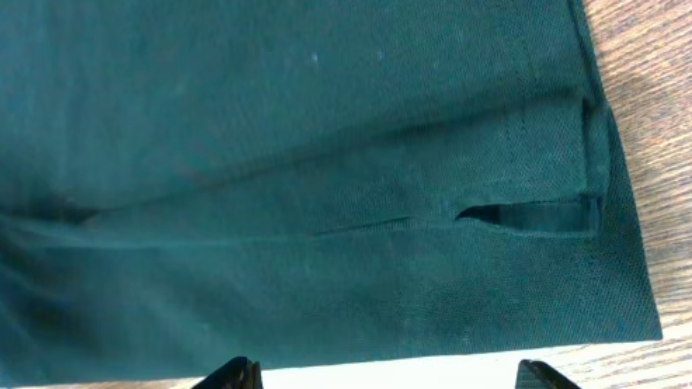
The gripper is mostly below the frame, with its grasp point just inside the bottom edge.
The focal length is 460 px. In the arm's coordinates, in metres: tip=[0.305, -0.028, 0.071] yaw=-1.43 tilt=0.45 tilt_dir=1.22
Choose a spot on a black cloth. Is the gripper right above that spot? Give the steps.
Black cloth: pixel (288, 170)
Spot straight below the gripper: (478, 262)
Error right in the image ≈ -0.085 m
Error up in the image ≈ 0.029 m
Image right, in the arm's axes = (cos(yaw), sin(yaw)) = (cos(-1.43), sin(-1.43)) = (0.140, -0.990)
Image up, in the arm's axes = (-sin(yaw), cos(yaw)) = (0.990, 0.140)
Move = error right × image right + error up × image up = -0.085 × (0.140, -0.990) + 0.029 × (0.990, 0.140) = (0.017, 0.088) m
Target = tip + move = (0.305, -0.028) + (0.017, 0.088) = (0.322, 0.060) m
Length of the move = √(0.017² + 0.088²) = 0.090 m
Lined up (within 0.02 m)? 0.090 ≥ 0.02, so no
